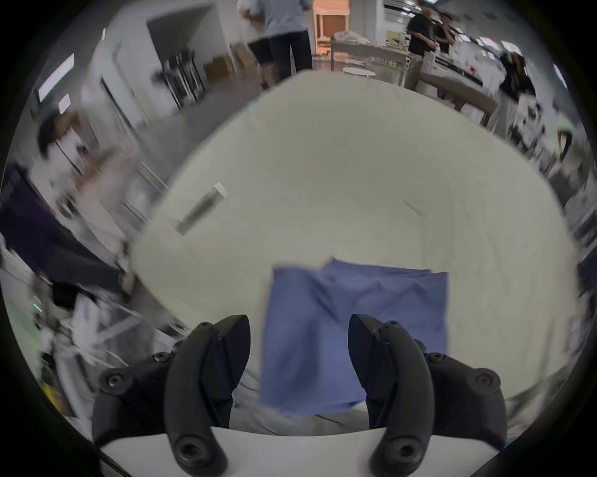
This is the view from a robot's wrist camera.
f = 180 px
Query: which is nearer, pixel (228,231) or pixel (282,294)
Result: pixel (282,294)
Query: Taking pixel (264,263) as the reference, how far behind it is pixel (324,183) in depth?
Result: about 4.8 cm
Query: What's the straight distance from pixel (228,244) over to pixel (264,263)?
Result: about 6.7 cm
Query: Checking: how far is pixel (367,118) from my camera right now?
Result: about 37.7 cm
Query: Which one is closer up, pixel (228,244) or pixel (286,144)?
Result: pixel (228,244)
